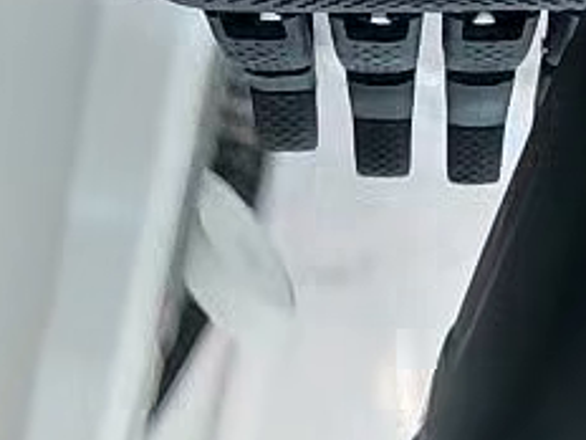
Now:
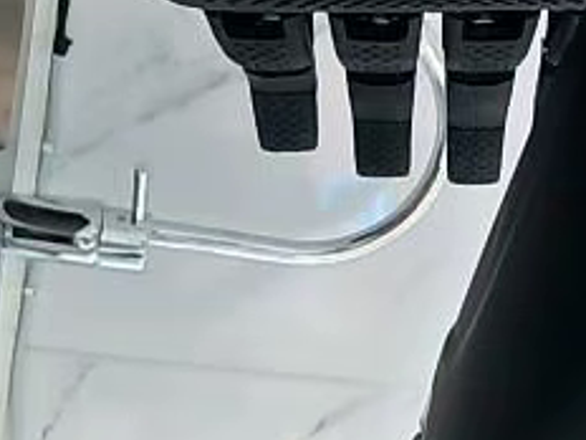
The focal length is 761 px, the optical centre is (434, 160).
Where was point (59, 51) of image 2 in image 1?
out of view
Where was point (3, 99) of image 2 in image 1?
out of view
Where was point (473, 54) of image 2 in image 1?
on the gripper
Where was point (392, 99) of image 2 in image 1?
on the gripper
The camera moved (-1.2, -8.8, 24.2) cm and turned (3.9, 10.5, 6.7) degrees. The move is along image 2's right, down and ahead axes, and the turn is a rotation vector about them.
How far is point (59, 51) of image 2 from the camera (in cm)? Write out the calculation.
In image 1: out of view, so can't triangulate
Estimated depth ~ 61.4 cm
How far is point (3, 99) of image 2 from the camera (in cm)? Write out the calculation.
In image 1: out of view, so can't triangulate
Estimated depth ~ 52.6 cm
